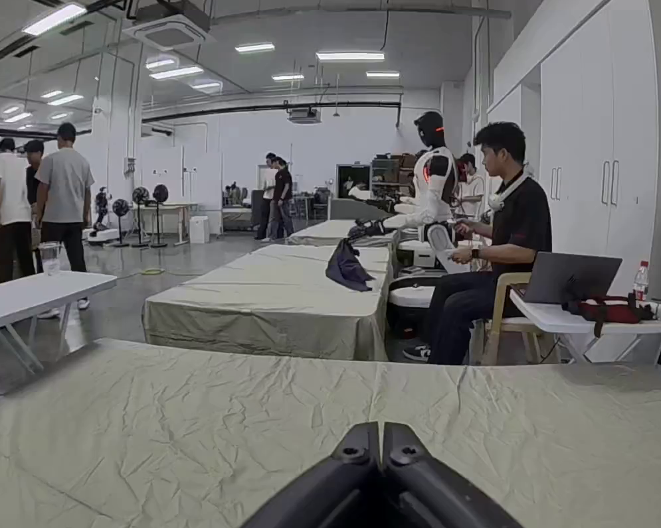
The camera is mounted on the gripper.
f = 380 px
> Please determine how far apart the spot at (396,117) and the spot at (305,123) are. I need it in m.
Roughly 1.93 meters
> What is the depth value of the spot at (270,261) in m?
Roughly 2.75 meters
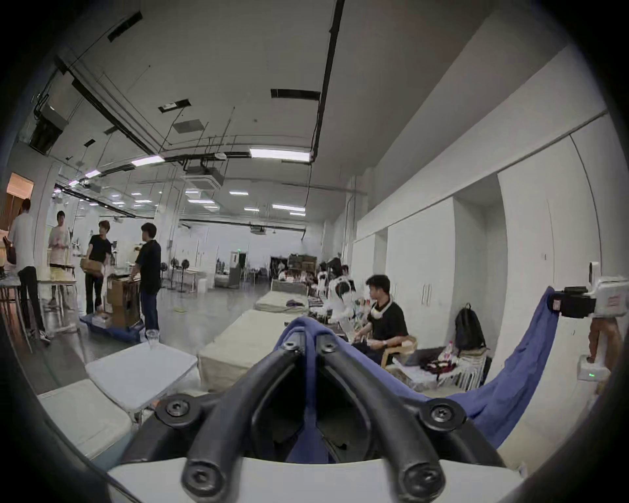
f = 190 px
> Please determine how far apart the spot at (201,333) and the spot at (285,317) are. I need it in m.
Roughly 1.54 meters
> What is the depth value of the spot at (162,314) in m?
Roughly 2.93 meters
